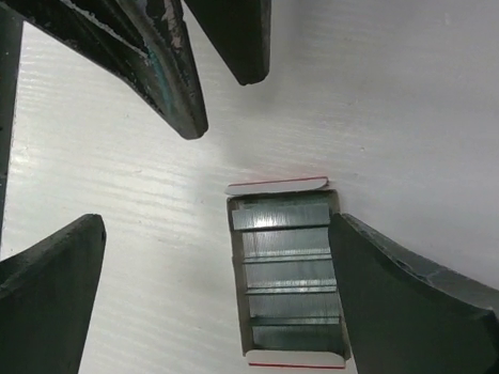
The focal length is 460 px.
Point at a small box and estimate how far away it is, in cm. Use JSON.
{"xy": [280, 211], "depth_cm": 18.4}
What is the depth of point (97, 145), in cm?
20.5
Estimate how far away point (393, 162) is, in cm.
17.1
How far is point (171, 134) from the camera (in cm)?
19.5
